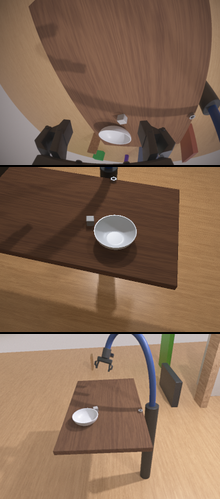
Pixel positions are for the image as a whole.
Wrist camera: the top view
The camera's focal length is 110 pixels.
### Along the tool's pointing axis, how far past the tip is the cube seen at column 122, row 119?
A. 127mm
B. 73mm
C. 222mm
C.

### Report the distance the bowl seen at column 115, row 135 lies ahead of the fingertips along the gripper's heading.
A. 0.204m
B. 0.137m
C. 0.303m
C.

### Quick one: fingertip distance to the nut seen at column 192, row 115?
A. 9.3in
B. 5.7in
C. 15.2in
C.

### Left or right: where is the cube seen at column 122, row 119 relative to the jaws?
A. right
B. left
A.

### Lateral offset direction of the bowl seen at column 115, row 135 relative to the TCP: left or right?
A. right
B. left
A.

